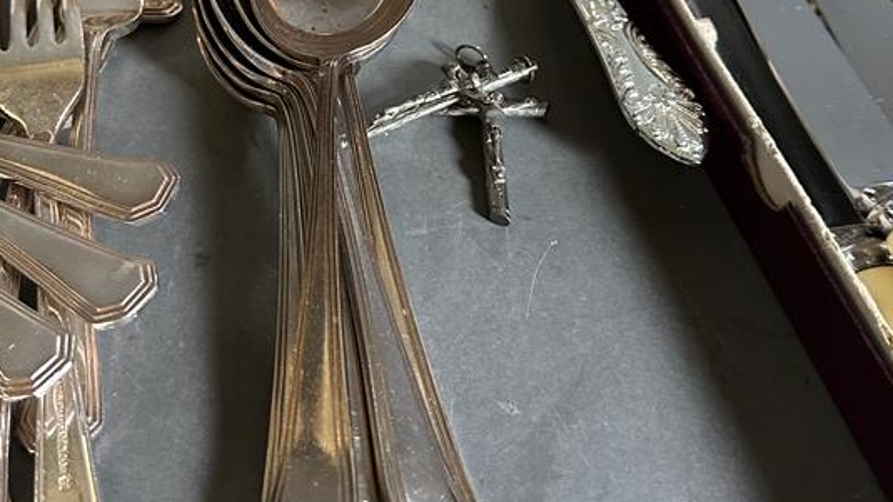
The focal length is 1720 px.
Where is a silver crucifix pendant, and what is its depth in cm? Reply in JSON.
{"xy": [479, 104], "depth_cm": 45.4}
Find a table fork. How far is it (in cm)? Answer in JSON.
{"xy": [64, 444], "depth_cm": 37.7}
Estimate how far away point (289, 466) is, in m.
0.37
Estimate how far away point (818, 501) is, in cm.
38.8
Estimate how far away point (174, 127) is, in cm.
45.6
